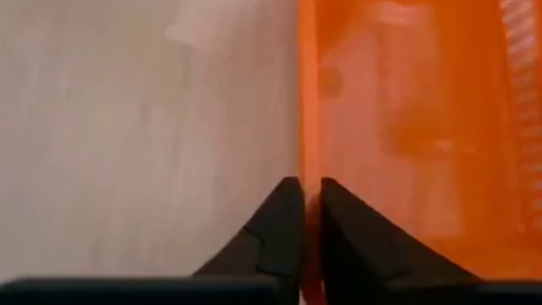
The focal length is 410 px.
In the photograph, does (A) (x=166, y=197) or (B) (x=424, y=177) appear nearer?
(A) (x=166, y=197)

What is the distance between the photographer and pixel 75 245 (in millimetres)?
126

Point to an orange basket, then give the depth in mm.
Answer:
[462, 92], 174 mm

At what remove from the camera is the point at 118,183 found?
13.4 centimetres

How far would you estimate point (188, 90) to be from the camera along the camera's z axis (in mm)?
149

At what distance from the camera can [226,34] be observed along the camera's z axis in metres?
0.159

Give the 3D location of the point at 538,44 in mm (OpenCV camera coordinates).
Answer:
(117, -47, 171)

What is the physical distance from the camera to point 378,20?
0.174 metres

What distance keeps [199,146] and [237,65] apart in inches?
1.43

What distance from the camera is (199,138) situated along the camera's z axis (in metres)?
0.146

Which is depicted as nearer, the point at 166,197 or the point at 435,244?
the point at 166,197

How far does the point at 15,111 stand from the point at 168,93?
49mm

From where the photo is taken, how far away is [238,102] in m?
0.153

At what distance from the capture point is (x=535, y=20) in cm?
17.2

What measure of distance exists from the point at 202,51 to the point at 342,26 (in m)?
0.061

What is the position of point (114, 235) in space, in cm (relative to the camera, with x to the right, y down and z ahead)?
(-5.0, 2.6, 13.0)

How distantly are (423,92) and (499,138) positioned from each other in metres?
0.039
